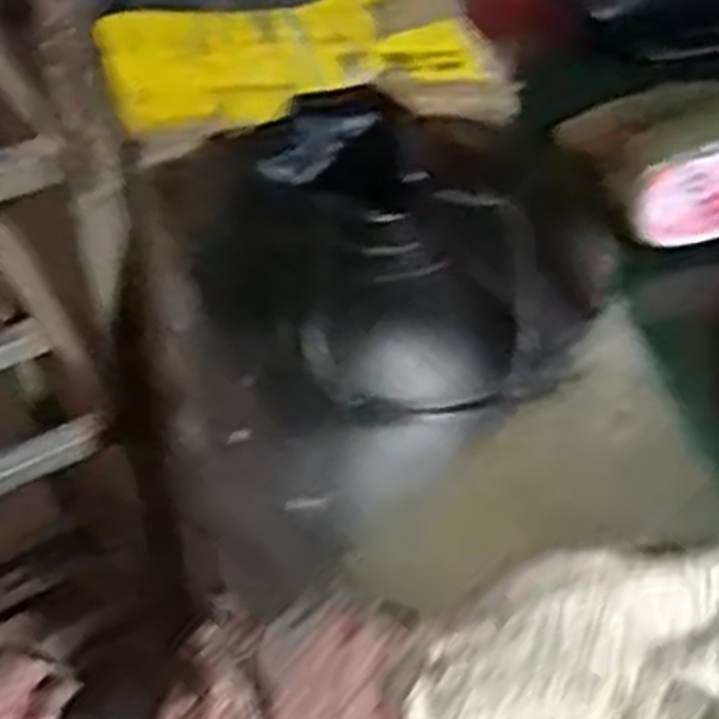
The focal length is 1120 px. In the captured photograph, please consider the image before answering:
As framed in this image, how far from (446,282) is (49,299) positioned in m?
0.527

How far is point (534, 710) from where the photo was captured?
0.300 metres

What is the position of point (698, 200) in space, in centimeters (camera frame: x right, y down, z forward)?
(19.2, -9.0, 62.1)

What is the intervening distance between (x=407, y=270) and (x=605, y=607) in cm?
18.7

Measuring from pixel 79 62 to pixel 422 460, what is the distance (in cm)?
26.1

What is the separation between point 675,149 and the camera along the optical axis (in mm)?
605

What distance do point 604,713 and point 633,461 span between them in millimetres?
210

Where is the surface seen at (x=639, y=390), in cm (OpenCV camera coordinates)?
(13.4, 1.5, 52.9)

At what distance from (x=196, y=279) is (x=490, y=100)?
249 millimetres

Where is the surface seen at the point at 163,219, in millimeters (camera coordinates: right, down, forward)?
(-105, -76, 623)

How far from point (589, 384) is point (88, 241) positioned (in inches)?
11.63

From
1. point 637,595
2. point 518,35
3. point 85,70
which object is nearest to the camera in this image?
point 637,595

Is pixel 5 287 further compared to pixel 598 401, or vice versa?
pixel 5 287

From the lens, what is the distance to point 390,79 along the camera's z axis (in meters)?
0.696

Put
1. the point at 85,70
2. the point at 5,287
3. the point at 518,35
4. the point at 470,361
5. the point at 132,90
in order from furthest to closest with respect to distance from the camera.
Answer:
the point at 5,287 → the point at 518,35 → the point at 132,90 → the point at 85,70 → the point at 470,361

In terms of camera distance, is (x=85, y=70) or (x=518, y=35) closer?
(x=85, y=70)

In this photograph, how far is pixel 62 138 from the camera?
60.2 cm

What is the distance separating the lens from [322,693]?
300 mm

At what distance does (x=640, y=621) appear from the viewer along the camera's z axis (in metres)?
0.309

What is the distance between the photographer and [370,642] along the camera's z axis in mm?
304

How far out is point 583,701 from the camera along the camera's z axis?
0.985ft

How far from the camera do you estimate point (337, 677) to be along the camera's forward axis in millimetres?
301
